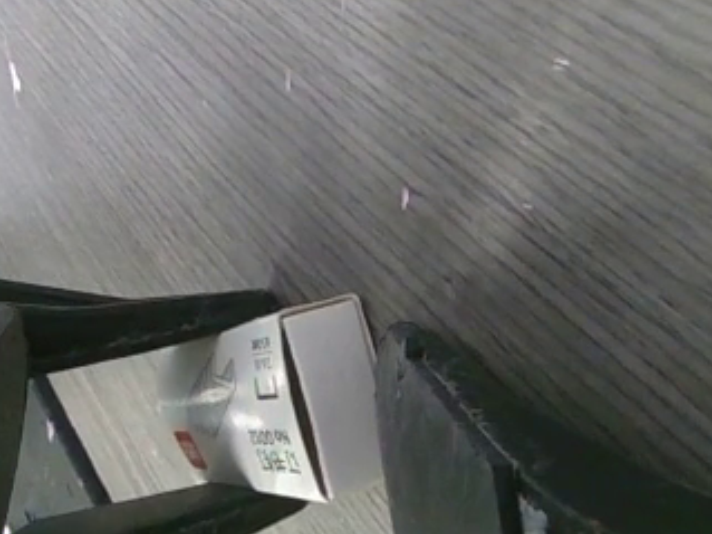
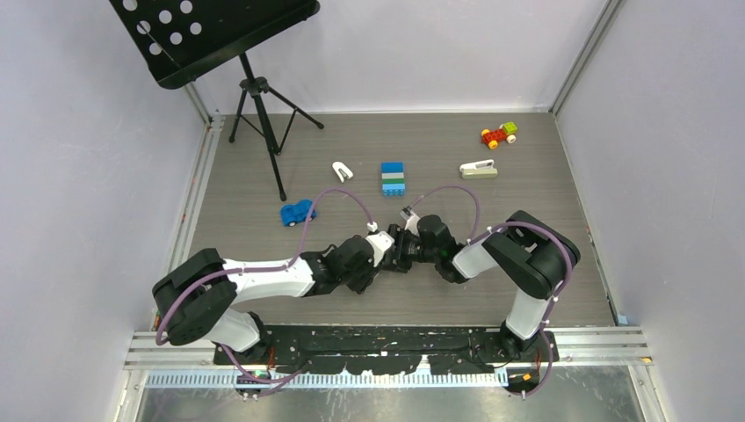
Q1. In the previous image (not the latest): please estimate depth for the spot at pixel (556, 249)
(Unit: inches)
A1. About 4.9 inches from the camera.

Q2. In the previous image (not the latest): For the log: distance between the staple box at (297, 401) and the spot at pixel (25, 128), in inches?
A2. Around 7.4 inches.

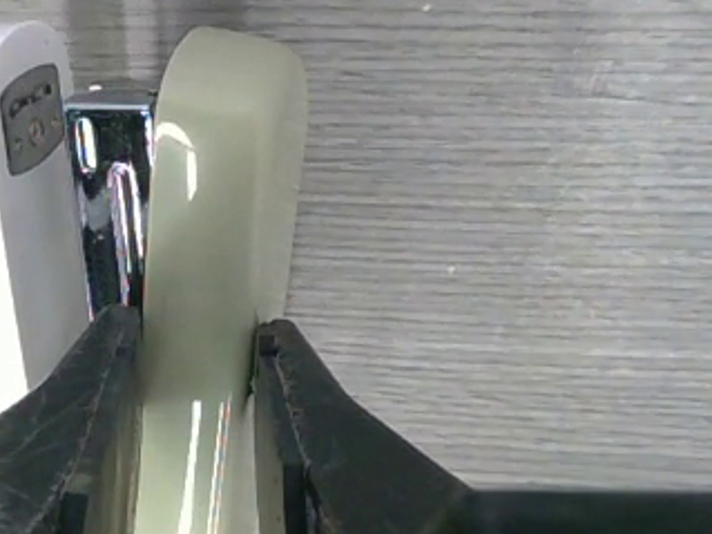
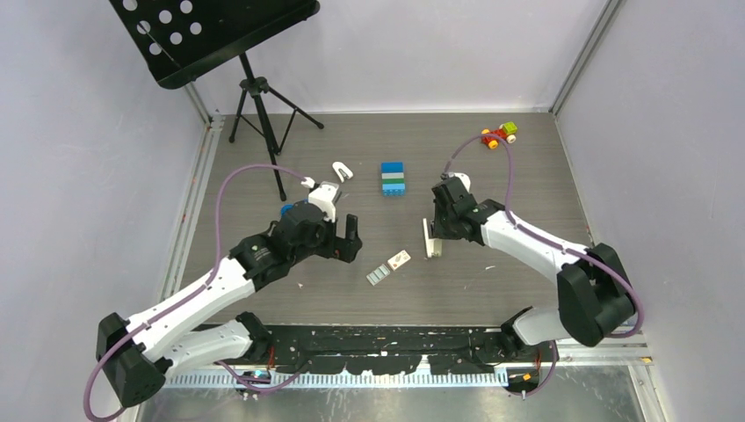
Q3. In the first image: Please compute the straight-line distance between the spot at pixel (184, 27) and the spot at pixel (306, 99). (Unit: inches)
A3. The distance is about 1.8 inches.

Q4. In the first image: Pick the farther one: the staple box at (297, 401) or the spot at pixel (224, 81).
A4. The farther one is the spot at pixel (224, 81).

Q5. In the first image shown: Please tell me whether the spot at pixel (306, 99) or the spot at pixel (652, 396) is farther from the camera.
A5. The spot at pixel (306, 99), by depth.

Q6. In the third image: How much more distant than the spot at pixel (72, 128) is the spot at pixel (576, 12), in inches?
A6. Depth difference is 1.8 inches.

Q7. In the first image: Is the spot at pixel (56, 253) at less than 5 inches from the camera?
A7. nope

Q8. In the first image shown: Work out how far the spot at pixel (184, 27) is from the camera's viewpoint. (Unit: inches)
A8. The depth is 7.6 inches.

